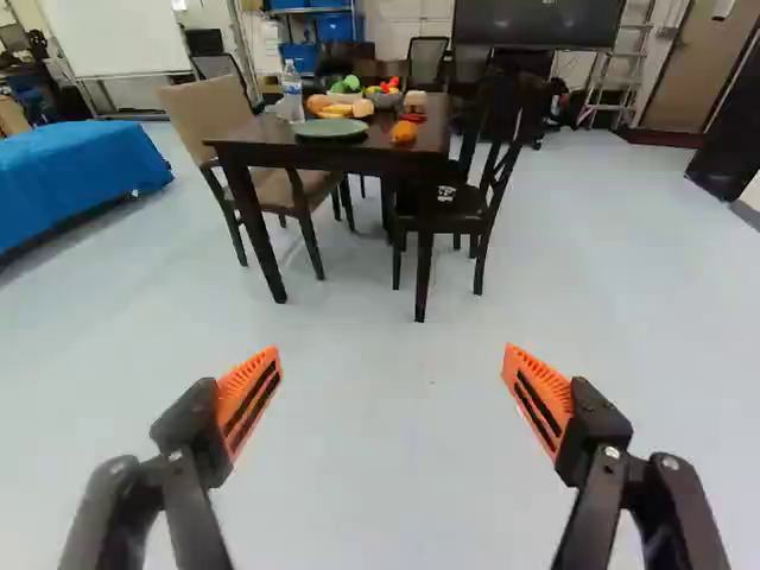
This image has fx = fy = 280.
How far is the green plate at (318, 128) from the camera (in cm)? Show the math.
Physical size ≈ 24.3 cm
Edges: (292, 128), (367, 128)
Size in the image = 367 - 292 = 75 px
Depth = focal length * physical size / size in the image = 280 * 24.3 / 75 = 90.7 cm
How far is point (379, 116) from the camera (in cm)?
113.3
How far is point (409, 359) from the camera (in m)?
1.13
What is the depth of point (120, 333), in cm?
121.9
